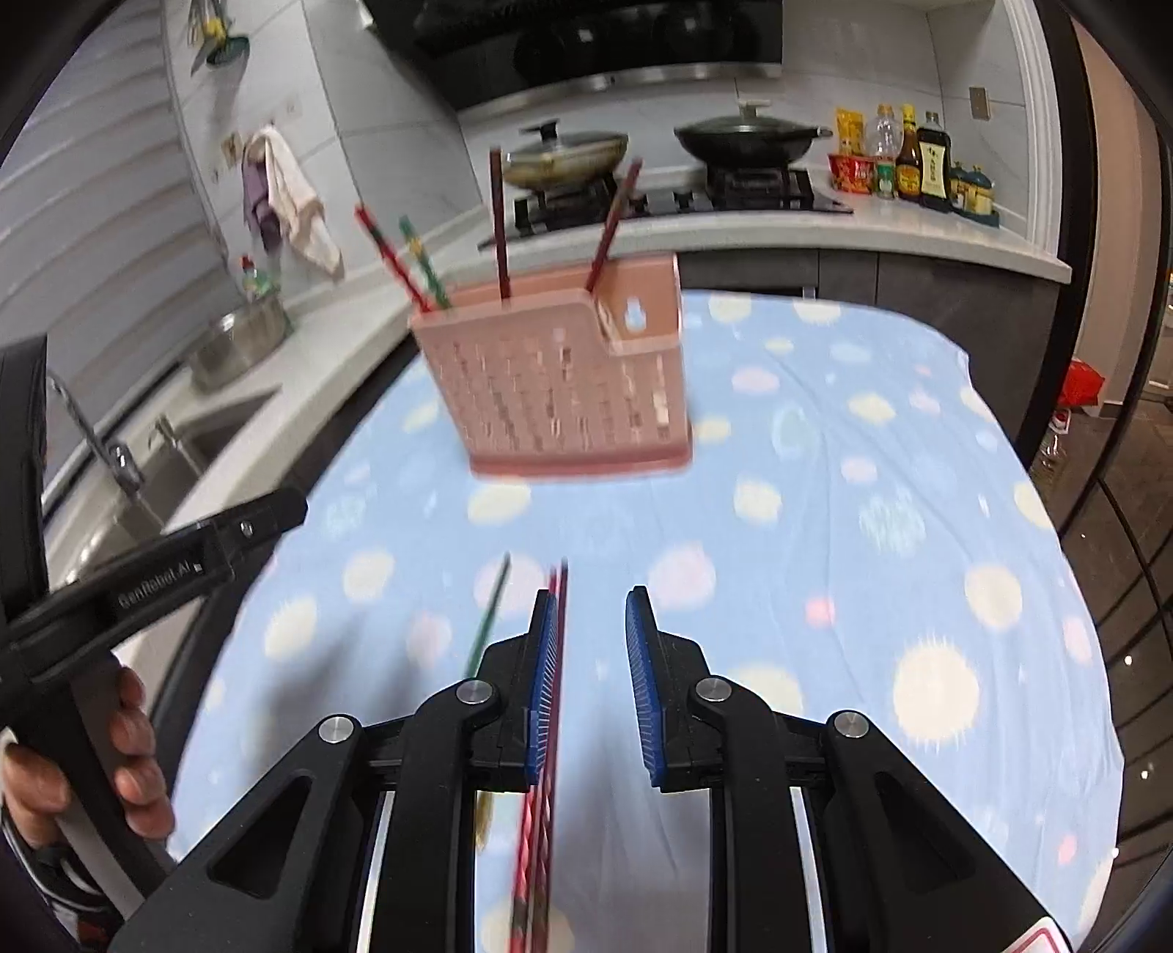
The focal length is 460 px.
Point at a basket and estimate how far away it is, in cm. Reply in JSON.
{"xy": [551, 385], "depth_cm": 29.8}
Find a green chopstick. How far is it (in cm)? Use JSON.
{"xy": [413, 240], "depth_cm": 30.2}
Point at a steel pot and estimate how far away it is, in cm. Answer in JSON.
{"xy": [580, 157], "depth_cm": 74.8}
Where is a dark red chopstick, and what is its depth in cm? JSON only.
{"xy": [600, 262], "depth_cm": 27.6}
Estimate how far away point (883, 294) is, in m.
0.653
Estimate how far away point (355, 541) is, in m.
0.352
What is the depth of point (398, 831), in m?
0.045
